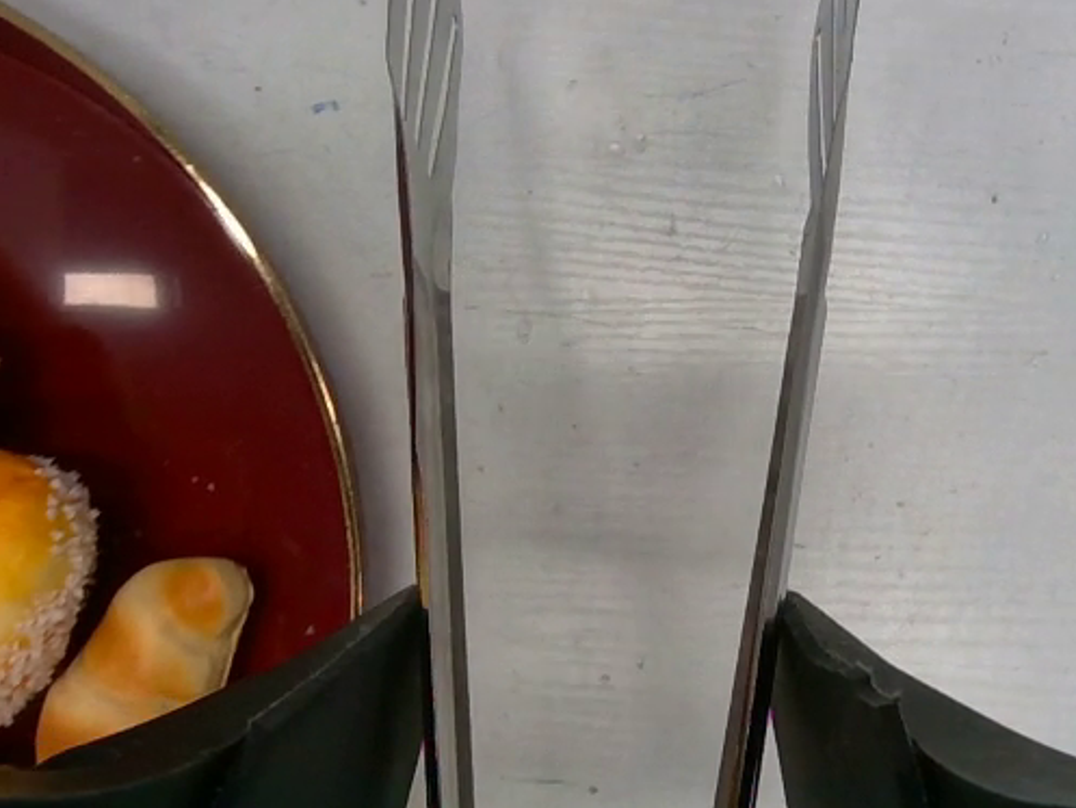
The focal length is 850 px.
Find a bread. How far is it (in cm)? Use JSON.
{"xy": [163, 644], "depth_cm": 21.6}
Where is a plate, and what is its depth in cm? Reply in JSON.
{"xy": [163, 371], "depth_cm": 23.1}
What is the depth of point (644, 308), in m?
0.225
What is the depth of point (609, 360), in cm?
22.8
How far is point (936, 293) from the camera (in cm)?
21.9
